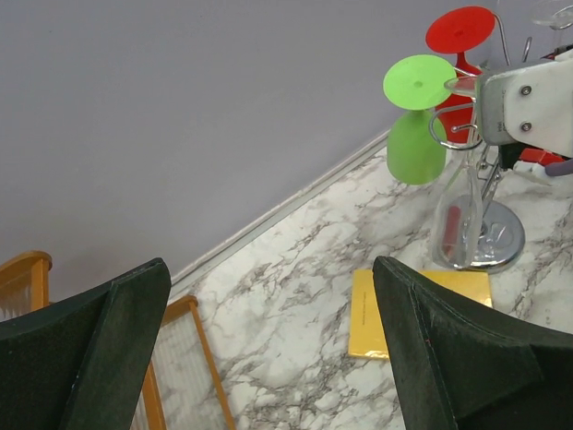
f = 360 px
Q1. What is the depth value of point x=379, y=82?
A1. 72.9 centimetres.

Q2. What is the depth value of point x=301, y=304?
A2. 64.9 centimetres.

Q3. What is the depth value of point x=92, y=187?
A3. 54.8 centimetres.

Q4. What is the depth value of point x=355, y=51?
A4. 64.9 centimetres.

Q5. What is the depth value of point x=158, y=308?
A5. 13.5 centimetres.

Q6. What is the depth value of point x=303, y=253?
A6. 70.6 centimetres.

